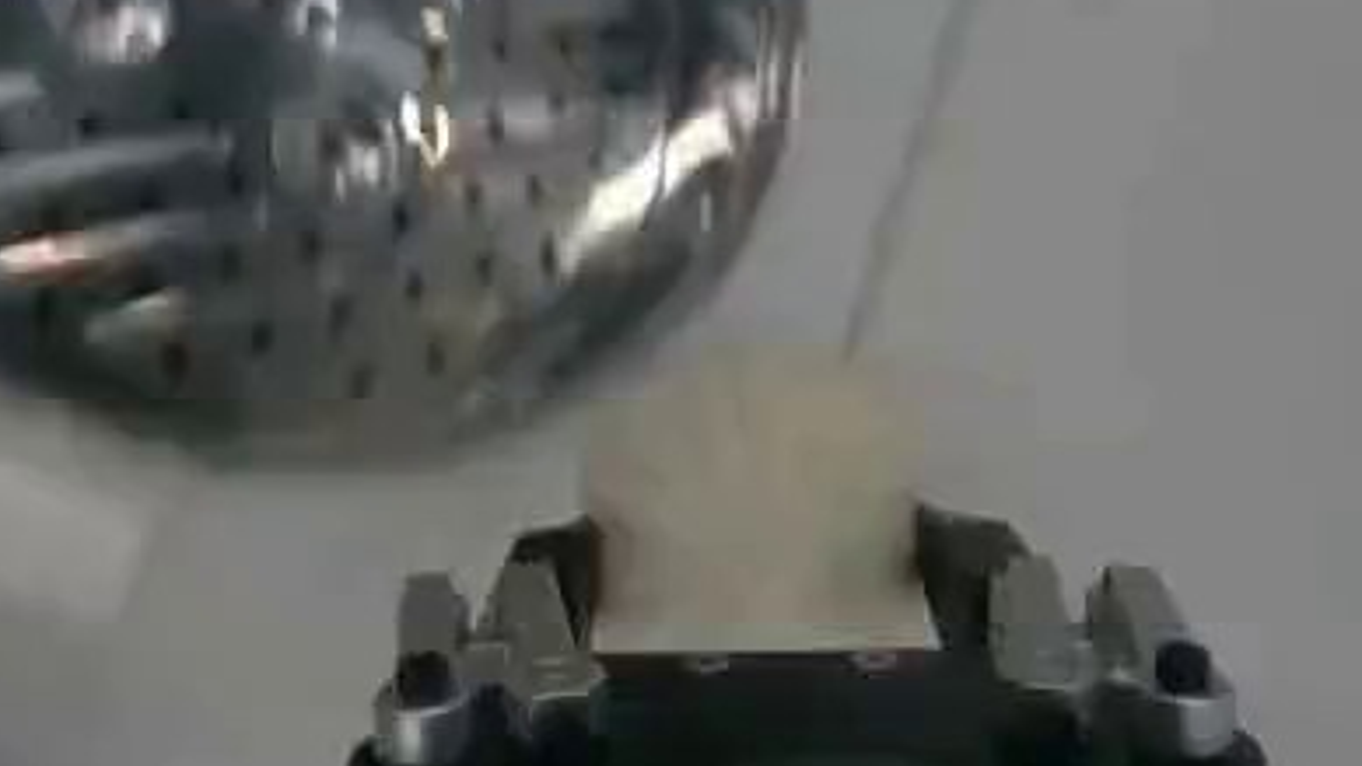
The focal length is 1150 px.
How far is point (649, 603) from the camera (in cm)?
19.0
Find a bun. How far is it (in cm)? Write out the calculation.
Location: (751, 512)
Opposite edges: (582, 505), (915, 490)
Size in the image = sqrt((915 - 582)^2 + (505 - 490)^2) = 333 px
Real size: about 5.8 cm
Depth = focal length * real size / size in the image = 1150 * 5.8 / 333 = 20.0 cm
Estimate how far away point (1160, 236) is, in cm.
49.4
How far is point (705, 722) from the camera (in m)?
0.125
